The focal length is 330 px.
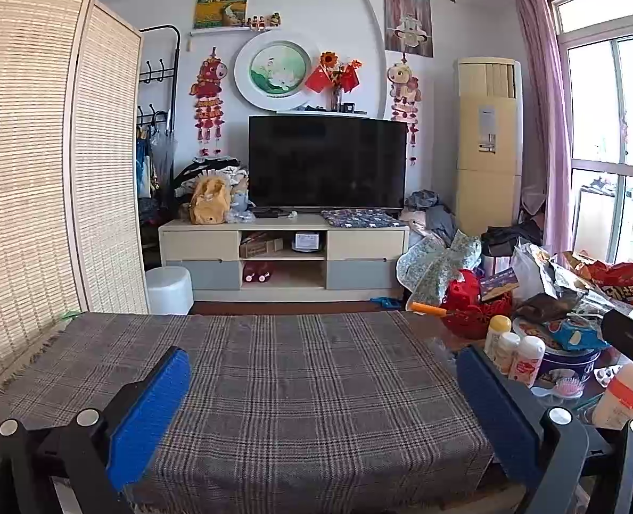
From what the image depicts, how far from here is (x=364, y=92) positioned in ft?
7.063

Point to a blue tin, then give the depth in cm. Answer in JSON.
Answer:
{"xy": [565, 366], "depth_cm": 49.8}

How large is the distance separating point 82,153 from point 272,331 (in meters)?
0.881

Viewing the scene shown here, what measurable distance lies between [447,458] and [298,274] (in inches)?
67.57

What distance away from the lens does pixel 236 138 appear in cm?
216.6

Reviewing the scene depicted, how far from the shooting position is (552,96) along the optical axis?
1.506 m

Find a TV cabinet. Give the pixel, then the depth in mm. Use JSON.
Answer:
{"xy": [283, 254], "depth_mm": 1948}

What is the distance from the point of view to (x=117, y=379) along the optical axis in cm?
54.3

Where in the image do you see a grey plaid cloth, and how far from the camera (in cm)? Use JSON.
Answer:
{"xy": [272, 392], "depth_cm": 56.0}

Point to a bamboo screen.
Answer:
(6, 180)

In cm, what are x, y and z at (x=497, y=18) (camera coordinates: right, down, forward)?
(154.4, -207.3, 193.7)

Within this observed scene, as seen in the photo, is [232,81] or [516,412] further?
[232,81]

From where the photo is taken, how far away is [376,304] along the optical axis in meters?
1.935

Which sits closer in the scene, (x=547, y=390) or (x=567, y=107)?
(x=547, y=390)

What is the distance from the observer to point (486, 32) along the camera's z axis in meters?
2.015

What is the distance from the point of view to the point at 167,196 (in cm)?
206.7

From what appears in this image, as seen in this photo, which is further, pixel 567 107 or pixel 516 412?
pixel 567 107

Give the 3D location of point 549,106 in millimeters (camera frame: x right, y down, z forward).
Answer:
(1496, -981, 1554)

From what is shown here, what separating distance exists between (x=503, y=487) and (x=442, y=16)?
2.971 metres

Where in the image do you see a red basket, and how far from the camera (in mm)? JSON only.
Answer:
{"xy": [475, 312], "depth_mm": 682}

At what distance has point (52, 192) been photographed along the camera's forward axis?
75.0 cm

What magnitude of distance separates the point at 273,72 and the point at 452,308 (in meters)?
2.046
